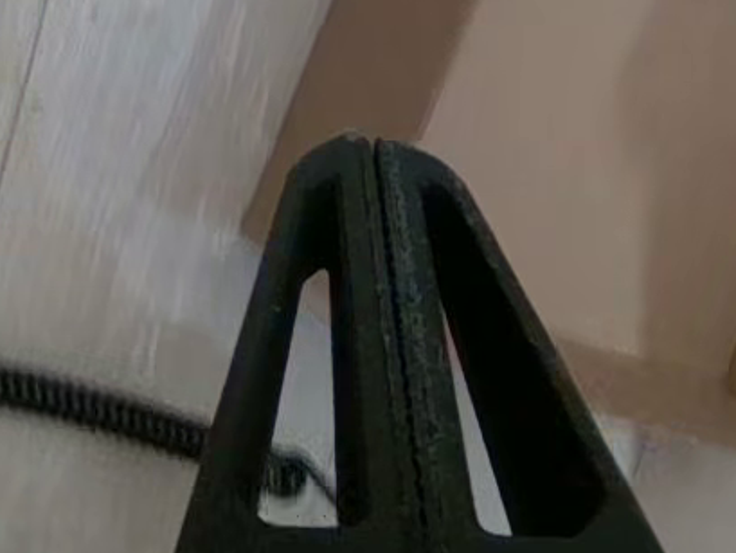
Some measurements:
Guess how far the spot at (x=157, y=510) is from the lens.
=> 601 millimeters.
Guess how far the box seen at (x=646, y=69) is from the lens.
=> 640 millimeters.
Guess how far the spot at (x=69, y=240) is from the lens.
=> 547 millimeters.
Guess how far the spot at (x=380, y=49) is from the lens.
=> 505 millimeters.
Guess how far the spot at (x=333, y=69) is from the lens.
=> 535 millimeters.
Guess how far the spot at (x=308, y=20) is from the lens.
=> 554 millimeters.
